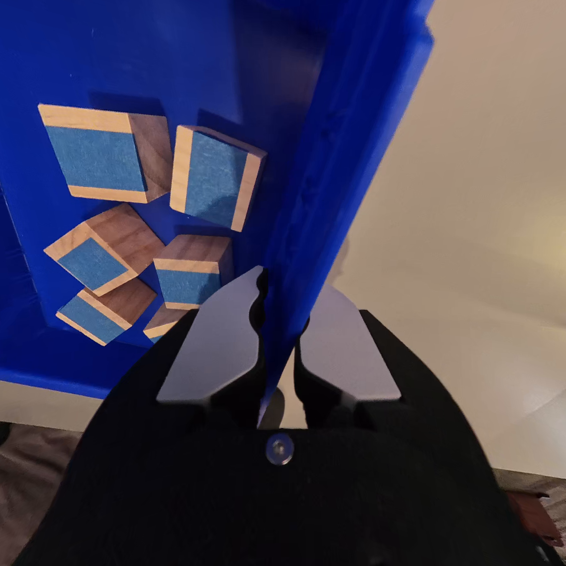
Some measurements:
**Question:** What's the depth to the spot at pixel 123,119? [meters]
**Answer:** 0.10 meters

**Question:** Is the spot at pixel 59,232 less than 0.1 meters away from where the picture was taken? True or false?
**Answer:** false

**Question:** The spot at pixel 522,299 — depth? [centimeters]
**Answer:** 20 centimeters

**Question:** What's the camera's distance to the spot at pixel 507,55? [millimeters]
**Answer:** 118 millimeters

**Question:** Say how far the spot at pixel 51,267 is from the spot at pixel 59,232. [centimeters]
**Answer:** 4 centimeters

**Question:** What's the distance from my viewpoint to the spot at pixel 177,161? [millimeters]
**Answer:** 112 millimeters

